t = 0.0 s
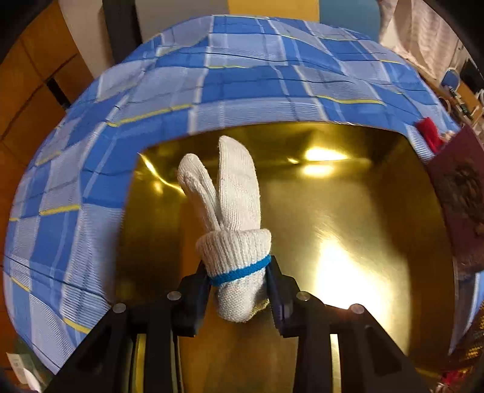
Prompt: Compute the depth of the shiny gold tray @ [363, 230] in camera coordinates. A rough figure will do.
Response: 6 inches.

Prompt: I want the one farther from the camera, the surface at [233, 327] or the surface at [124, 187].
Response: The surface at [124, 187].

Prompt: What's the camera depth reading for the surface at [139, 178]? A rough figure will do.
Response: 6 inches.

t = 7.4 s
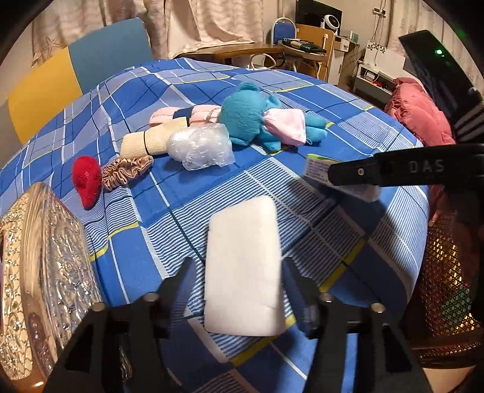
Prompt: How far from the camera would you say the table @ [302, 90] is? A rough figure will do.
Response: 15 inches.

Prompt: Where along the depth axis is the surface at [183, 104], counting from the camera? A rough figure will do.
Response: 13 inches.

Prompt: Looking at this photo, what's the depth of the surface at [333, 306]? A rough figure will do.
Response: 3 inches.

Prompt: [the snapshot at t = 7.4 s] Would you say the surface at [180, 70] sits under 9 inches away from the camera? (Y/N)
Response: N.

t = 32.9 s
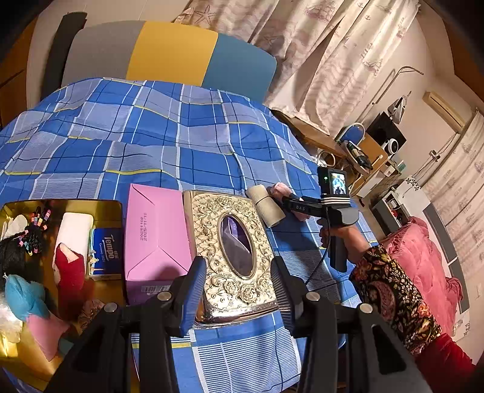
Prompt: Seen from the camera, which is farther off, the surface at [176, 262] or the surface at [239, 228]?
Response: The surface at [239, 228].

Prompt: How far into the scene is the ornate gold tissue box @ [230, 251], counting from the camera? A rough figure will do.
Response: 8 inches.

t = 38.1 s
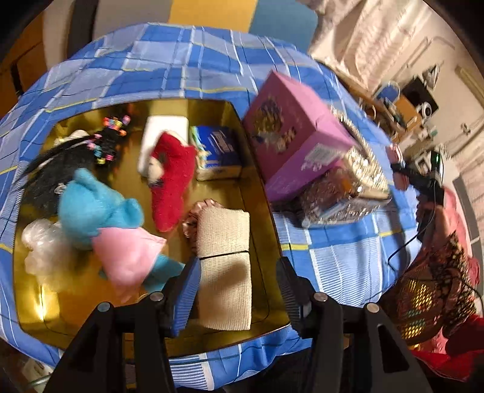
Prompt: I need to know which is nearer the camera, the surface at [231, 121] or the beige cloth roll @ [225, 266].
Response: The beige cloth roll @ [225, 266].

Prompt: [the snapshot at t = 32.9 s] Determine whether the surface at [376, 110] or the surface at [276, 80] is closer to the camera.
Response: The surface at [276, 80].

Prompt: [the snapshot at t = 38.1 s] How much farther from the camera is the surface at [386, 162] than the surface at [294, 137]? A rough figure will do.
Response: 13 inches.

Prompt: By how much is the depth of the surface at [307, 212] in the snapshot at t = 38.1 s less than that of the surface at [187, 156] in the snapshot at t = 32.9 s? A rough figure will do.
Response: 9 inches.

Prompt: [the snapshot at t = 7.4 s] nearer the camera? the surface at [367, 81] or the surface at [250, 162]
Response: The surface at [250, 162].

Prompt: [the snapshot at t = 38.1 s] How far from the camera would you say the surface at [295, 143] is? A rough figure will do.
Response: 5 inches.

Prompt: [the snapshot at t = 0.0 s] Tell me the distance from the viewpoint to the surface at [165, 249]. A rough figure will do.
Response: 6 inches.

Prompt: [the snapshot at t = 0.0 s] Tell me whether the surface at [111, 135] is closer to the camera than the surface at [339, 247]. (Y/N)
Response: N.

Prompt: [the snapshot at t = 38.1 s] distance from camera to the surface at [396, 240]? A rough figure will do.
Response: 12 inches.

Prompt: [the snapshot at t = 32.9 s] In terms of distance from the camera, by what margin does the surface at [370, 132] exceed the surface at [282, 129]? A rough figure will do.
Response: 40 inches.

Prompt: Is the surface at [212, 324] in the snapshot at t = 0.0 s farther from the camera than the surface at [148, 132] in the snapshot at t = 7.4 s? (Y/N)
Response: N.

